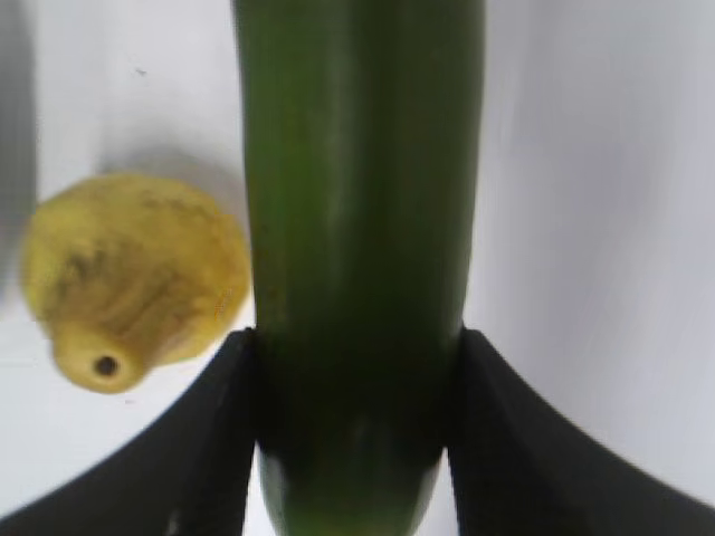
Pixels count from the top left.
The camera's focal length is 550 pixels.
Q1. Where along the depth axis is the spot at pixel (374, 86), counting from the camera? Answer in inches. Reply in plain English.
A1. The spot at pixel (374, 86) is at a depth of 3.2 in.

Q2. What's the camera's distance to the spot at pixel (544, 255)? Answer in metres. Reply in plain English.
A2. The spot at pixel (544, 255) lies at roughly 0.213 m from the camera.

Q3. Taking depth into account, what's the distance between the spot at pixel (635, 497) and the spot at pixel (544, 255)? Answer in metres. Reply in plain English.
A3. From the spot at pixel (635, 497) to the spot at pixel (544, 255) it is 0.157 m.

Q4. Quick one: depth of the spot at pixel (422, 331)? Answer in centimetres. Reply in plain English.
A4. From the viewpoint of this photo, the spot at pixel (422, 331) is 9.9 cm away.

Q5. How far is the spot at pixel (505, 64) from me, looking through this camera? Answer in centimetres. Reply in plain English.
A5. Seen from the camera, the spot at pixel (505, 64) lies at a depth of 20.2 cm.

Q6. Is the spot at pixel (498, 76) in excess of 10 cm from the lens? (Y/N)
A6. Y

